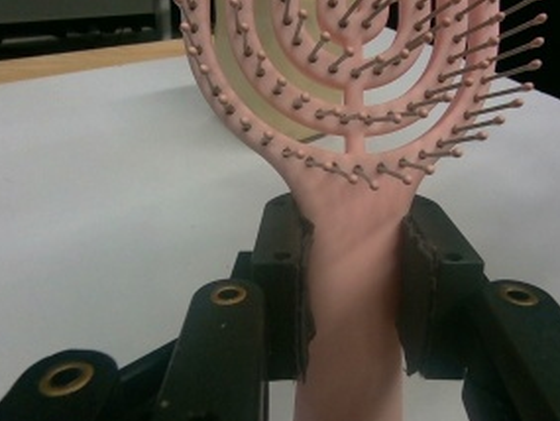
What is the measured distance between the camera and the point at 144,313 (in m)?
0.202

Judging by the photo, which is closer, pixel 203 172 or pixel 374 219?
pixel 374 219

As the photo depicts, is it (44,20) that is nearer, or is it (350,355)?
(350,355)

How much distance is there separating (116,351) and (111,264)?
52 millimetres

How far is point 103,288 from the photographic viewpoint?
0.692ft

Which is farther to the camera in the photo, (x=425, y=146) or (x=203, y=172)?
(x=203, y=172)

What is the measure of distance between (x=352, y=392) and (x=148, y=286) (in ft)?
0.502

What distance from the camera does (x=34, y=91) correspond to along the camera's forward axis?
0.355 m

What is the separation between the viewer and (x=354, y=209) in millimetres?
79

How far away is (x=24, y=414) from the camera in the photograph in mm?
52

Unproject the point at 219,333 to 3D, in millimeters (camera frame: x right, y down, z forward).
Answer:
(-9, 18, 63)

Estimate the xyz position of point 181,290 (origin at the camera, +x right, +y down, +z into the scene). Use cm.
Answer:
(-4.8, 4.0, 21.5)

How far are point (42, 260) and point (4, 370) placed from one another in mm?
61

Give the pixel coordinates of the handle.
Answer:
(350, 274)

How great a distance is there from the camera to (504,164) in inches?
13.74

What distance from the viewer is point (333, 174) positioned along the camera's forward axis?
7.8cm

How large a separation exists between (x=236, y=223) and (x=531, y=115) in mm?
363

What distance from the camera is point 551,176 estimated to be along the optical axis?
34.4 cm
